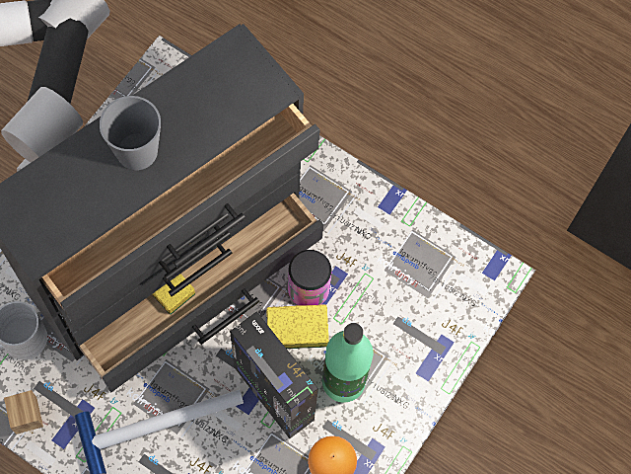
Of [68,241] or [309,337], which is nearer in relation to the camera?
[68,241]

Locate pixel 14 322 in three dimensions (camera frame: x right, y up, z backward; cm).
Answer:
(-52.9, -15.0, -222.9)

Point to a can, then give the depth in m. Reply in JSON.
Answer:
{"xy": [309, 277], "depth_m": 2.162}

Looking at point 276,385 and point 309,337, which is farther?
point 309,337

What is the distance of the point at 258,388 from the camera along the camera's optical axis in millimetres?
2117

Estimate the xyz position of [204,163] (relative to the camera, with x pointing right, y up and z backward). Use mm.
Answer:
(-165, 109, -1886)

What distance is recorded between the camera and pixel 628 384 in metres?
3.199

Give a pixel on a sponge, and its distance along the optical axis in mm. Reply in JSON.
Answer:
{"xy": [300, 325], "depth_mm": 2212}

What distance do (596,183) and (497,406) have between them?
1.996 ft

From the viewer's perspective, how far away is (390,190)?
234.3 cm

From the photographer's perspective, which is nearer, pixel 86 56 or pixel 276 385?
pixel 276 385

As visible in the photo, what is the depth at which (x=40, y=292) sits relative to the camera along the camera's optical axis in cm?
186.2

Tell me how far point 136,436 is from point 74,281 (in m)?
0.378

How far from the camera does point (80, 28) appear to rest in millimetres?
2122

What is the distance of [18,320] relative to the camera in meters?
2.230

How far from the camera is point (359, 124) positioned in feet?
11.264

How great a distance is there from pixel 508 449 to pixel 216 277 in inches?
46.42

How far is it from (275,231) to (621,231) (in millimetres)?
1203

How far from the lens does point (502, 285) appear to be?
2.283 m
